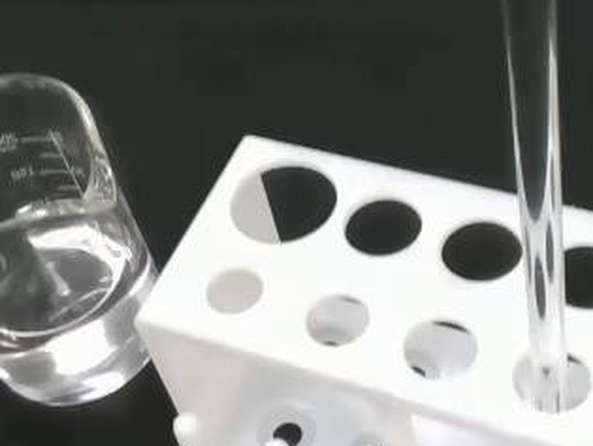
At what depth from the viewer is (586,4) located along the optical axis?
492mm

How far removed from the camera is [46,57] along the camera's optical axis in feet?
1.73

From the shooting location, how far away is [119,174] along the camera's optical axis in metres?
0.47

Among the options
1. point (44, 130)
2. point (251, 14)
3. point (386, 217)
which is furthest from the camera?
point (251, 14)

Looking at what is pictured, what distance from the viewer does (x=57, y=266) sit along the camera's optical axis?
35.5 centimetres

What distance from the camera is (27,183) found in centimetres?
40.6

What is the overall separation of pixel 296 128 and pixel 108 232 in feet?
0.44

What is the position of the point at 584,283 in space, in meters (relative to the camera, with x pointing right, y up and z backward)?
(0.101, -0.021, -0.404)

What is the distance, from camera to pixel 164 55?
1.688 ft

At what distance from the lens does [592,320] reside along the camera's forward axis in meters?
0.29

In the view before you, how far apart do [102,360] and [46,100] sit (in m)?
0.09

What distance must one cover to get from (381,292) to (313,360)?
1.04 inches

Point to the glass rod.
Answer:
[535, 138]

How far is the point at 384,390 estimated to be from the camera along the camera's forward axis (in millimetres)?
288

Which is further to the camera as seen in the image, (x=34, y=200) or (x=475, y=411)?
(x=34, y=200)

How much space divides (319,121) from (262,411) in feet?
0.46

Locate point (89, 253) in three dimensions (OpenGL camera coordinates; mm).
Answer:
(-64, -9, -359)

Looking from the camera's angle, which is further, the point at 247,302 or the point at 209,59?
the point at 209,59
